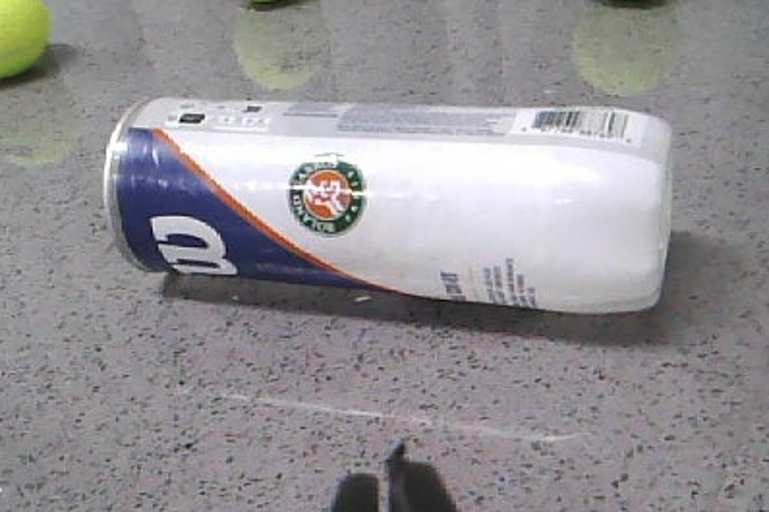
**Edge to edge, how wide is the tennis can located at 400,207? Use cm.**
7.1 centimetres

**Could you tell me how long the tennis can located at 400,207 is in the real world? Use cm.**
21.2 centimetres

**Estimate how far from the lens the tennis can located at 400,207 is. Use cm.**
34.0 centimetres

